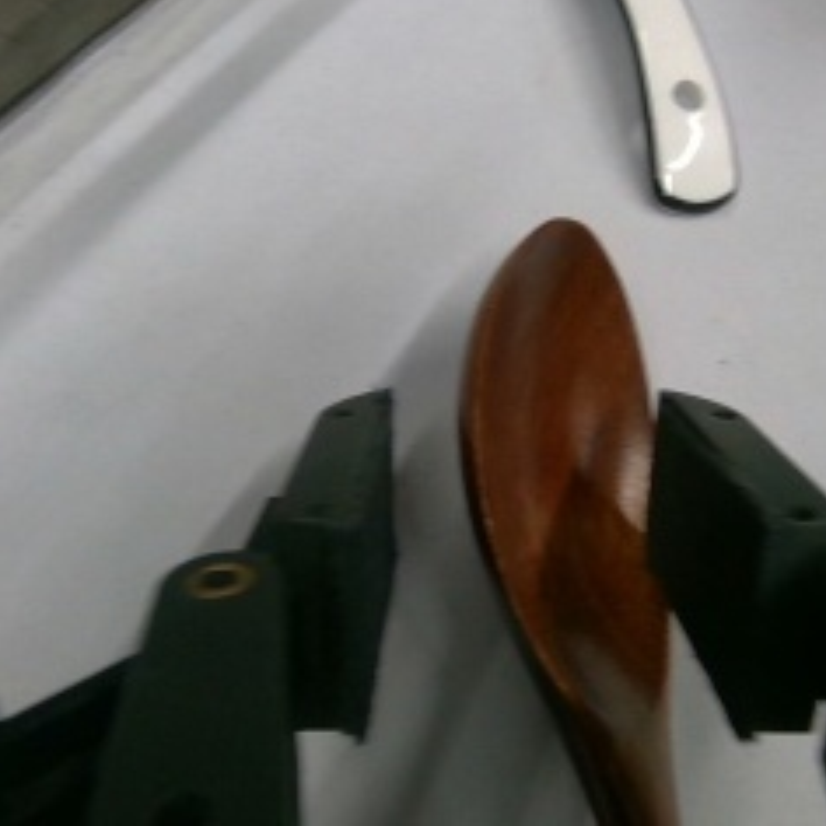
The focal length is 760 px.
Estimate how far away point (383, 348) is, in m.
0.123
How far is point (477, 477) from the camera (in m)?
0.086
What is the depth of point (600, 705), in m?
0.080
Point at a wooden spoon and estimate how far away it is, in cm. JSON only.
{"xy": [554, 425], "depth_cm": 9.4}
